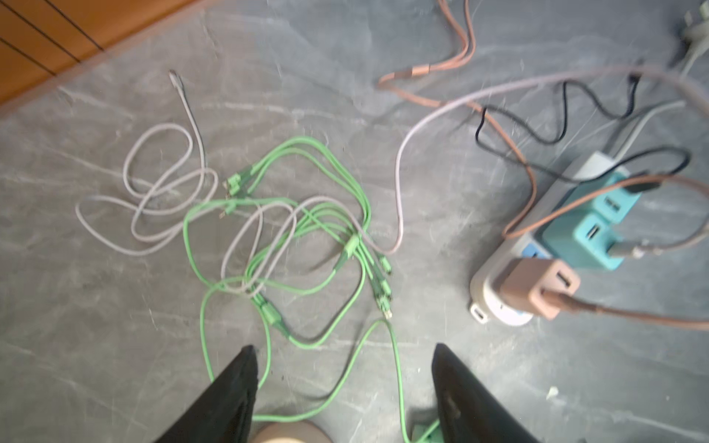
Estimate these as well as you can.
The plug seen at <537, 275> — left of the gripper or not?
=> no
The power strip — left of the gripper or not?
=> no
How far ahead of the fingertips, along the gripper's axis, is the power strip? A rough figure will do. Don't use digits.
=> eleven centimetres
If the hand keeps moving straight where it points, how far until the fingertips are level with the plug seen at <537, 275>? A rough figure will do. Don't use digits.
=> nine centimetres
